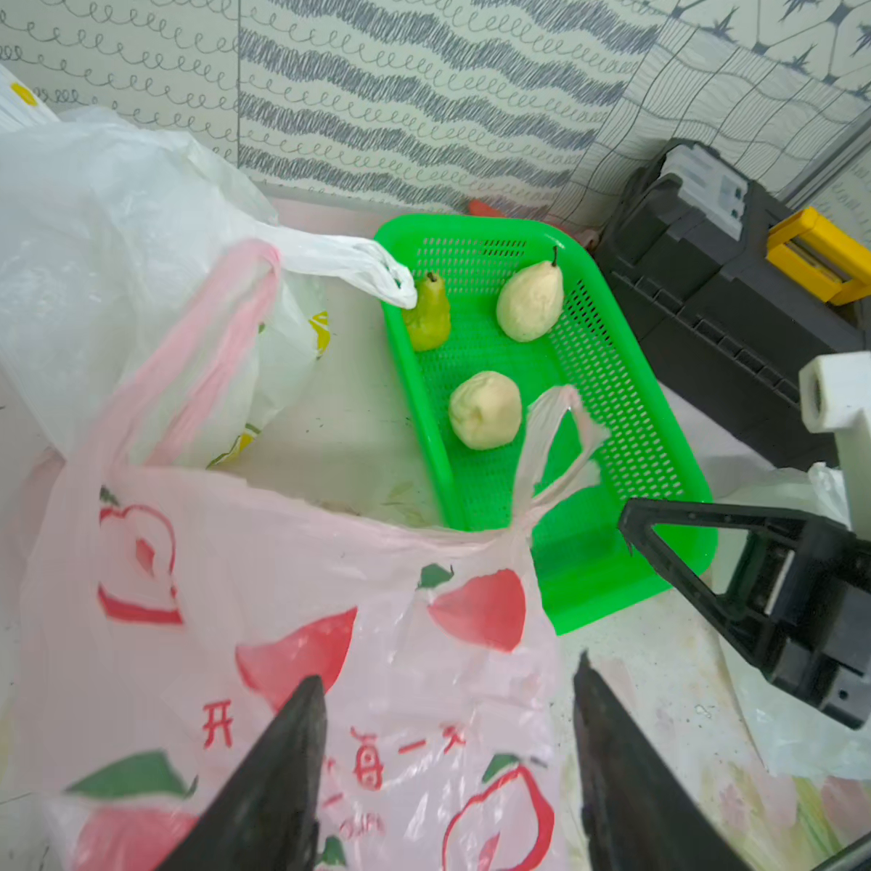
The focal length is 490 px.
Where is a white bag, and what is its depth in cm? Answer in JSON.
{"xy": [100, 210], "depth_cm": 25.6}
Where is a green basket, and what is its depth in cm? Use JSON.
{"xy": [599, 588], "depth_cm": 40.0}
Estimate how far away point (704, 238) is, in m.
0.513
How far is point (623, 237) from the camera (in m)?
0.545
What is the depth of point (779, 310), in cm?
51.9
